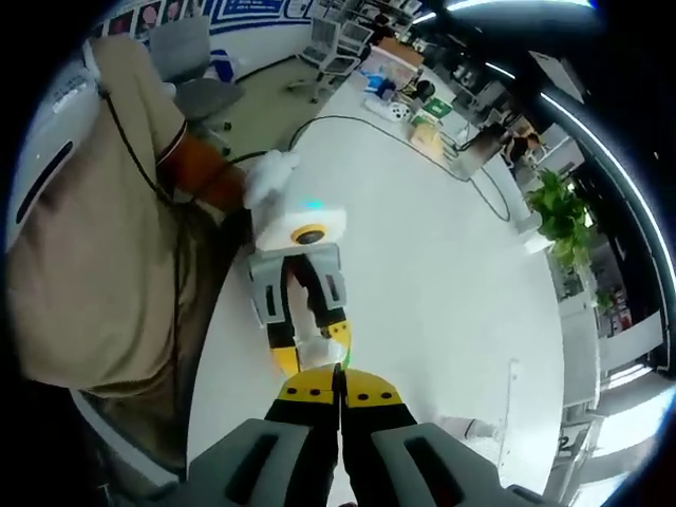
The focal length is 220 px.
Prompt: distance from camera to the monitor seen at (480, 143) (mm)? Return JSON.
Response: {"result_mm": 518}

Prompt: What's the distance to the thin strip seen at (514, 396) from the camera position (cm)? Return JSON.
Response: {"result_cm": 35}

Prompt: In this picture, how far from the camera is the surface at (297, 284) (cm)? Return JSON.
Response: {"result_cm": 26}

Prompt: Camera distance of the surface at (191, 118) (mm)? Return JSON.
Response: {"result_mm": 766}

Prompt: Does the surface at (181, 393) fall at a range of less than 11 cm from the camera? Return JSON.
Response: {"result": false}

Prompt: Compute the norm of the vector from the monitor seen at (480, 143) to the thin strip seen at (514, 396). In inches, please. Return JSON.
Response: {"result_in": 27}

